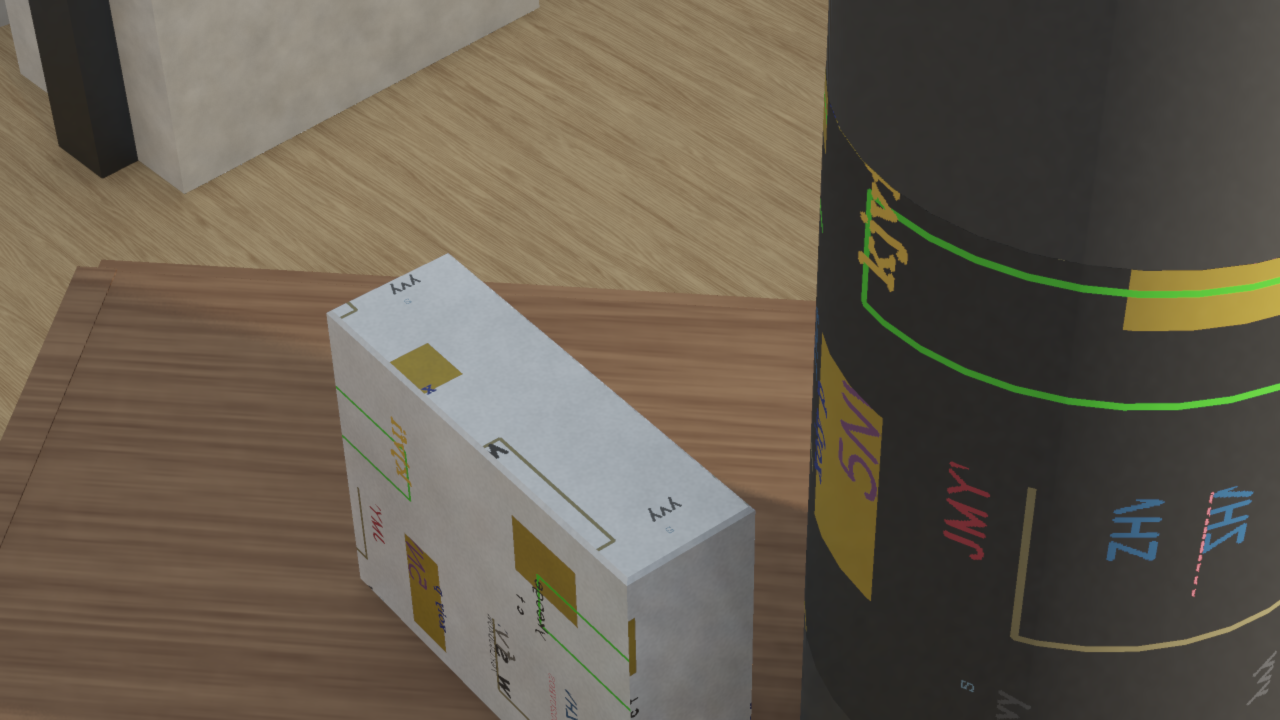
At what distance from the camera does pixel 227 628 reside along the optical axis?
49.9cm

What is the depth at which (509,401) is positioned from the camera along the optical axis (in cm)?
44.1

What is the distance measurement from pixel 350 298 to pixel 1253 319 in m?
0.277

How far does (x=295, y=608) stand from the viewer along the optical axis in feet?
1.649

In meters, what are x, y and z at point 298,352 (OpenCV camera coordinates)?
(-0.076, -0.002, 0.561)

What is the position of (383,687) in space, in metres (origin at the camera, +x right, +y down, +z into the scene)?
(-0.050, 0.064, 0.486)

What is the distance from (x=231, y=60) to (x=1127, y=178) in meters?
2.426

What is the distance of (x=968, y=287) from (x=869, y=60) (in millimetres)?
34

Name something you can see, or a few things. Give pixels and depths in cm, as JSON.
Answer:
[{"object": "box", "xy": [535, 514], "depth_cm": 42.5}]

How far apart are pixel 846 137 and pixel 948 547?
0.218ft

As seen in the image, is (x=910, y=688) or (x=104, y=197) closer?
(x=910, y=688)

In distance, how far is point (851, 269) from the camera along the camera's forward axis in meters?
0.369

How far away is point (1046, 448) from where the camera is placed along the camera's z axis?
14.13 inches

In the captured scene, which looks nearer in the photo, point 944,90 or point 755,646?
point 944,90

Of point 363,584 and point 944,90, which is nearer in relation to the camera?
point 944,90

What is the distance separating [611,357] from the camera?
55.8 centimetres

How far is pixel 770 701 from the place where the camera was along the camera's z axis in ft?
1.582

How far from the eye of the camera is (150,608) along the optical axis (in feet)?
1.651
